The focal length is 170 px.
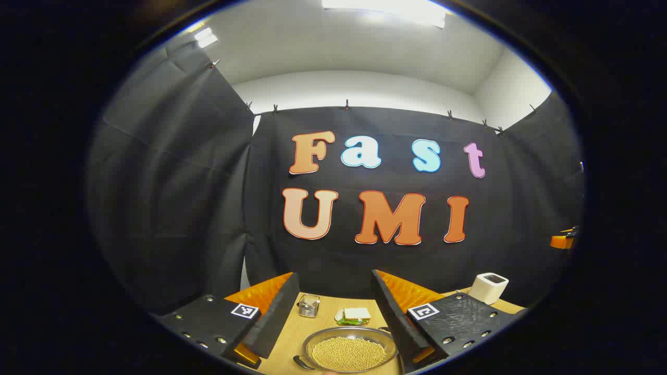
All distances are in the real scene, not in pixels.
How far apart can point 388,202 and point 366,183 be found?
6.35 inches

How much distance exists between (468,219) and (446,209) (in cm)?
16.6

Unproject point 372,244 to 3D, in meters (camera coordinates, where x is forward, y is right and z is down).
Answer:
(0.785, 0.196, 0.311)

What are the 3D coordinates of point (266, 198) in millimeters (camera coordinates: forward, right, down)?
(974, -424, 59)

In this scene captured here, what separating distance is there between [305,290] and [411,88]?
185.6 cm

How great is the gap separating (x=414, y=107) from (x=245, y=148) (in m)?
1.272

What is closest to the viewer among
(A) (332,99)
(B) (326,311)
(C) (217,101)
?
(B) (326,311)

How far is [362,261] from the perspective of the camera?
781 millimetres

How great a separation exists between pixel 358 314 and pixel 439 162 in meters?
0.918

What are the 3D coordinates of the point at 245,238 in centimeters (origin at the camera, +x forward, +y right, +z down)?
(86.9, -53.9, 33.0)

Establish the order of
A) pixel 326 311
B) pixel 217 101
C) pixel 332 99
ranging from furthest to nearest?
pixel 332 99 → pixel 217 101 → pixel 326 311

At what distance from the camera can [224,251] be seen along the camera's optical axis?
0.711 m

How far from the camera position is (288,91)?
120.5cm

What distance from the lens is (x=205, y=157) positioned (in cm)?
64.3

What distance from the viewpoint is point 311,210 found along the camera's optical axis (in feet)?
2.880

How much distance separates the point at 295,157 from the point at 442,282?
1209mm

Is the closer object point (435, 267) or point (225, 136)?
point (435, 267)

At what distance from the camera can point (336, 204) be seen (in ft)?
2.797

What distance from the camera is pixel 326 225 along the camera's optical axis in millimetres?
846

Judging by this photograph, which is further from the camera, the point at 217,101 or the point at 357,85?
the point at 357,85

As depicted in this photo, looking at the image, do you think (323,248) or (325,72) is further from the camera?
(325,72)

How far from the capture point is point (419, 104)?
3.289 feet

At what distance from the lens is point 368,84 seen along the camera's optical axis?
1.092m
